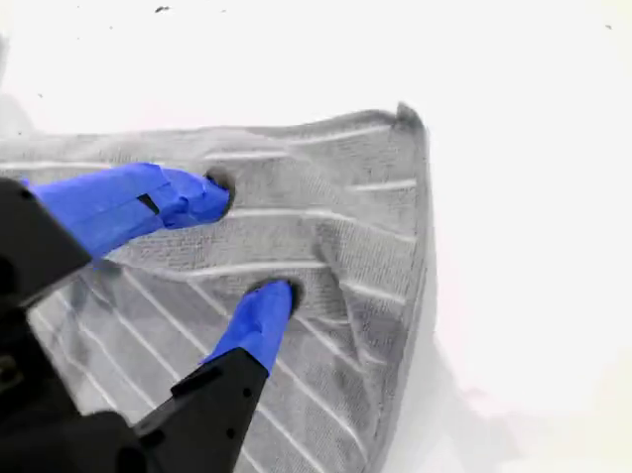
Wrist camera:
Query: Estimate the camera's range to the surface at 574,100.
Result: Approx. 15.4 cm.
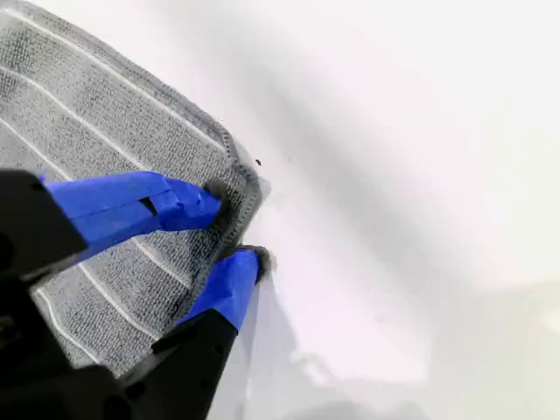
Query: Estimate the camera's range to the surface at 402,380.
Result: Approx. 13.4 cm.
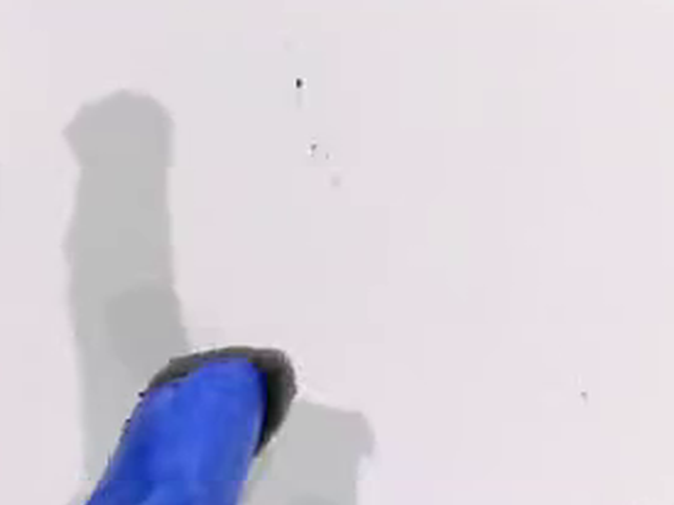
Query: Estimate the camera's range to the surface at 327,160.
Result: Approx. 16.5 cm.
